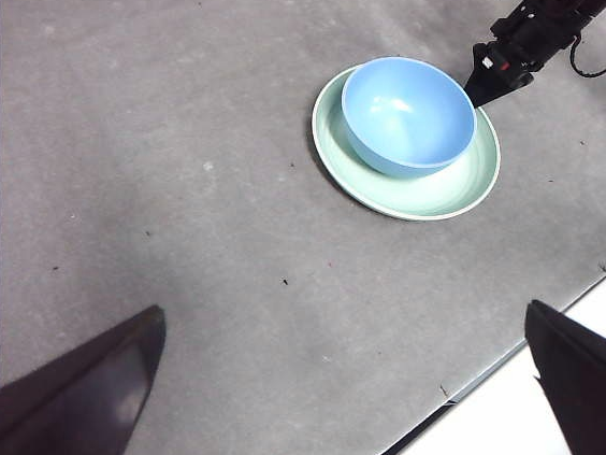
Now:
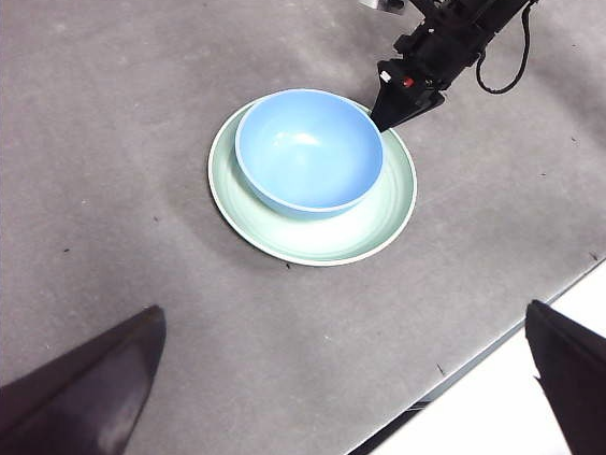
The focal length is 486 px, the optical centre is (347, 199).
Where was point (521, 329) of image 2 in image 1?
[527, 346]
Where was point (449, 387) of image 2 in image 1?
[452, 409]
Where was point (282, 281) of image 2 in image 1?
[279, 298]
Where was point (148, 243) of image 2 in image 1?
[140, 260]
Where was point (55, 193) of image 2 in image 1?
[43, 207]
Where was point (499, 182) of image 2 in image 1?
[504, 190]
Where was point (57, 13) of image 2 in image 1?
[45, 14]
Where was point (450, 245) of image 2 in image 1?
[454, 258]
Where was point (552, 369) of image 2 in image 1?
on the gripper
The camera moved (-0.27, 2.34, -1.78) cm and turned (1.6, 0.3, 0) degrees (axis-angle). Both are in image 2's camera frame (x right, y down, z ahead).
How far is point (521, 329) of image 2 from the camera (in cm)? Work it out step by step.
In image 1: (527, 346)
Lens distortion: small
Corrected for the turn = (527, 346) rotated by (-1.6, -0.3, 0) degrees = (526, 361)
Shift in y = 361 − 329 = 32 px
Pixels from centre = 361 − 199 = 162 px
Depth = (focal length × move down − pixels from centre × move ahead) ÷ shift = (486 × 2.34 − 162 × (-1.78)) ÷ 32 = (1137.24 − (-288.36)) ÷ 32 = 1425.6 ÷ 32 = 44.5 cm
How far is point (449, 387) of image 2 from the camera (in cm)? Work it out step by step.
In image 1: (452, 409)
Lens distortion: small
Corrected for the turn = (452, 409) rotated by (-1.6, -0.3, 0) degrees = (451, 425)
Shift in y = 425 − 387 = 38 px
Pixels from centre = 425 − 199 = 226 px
Depth = (focal length × move down − pixels from centre × move ahead) ÷ shift = (486 × 2.34 − 226 × (-1.78)) ÷ 38 = (1137.24 − (-402.28)) ÷ 38 = 1539.52 ÷ 38 = 40.5 cm
